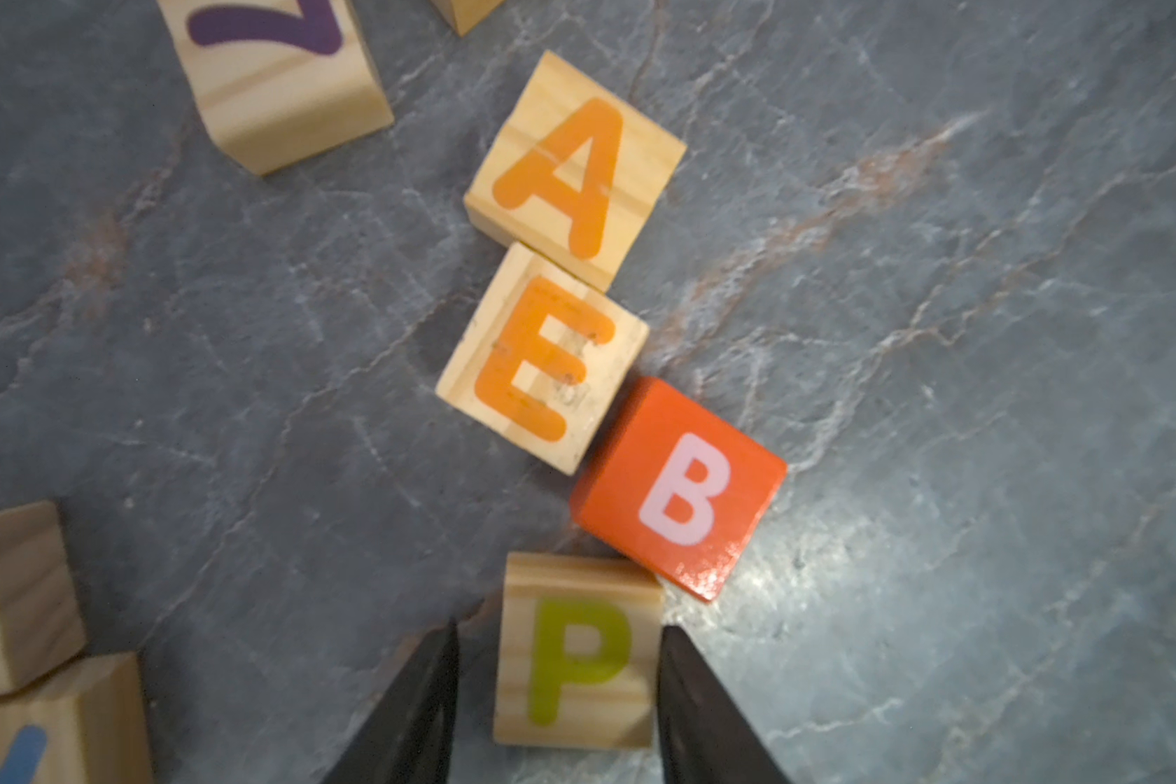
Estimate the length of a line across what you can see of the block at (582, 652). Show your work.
Actual size ≈ 2.9 cm
Edge pixels: (500, 647), (658, 658)
Size in pixels = √((658 - 500)² + (658 - 647)²) = 158 px
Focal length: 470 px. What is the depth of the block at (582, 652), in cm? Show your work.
Distance = focal length · actual size / size in pixels = 470 · 2.9 / 158 = 8.6 cm
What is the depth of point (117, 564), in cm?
9.5
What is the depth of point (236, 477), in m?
0.10
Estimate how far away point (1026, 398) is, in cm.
10.3
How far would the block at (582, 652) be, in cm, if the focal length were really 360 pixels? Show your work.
Distance = focal length · actual size / size in pixels = 360 · 2.9 / 158 = 6.6 cm
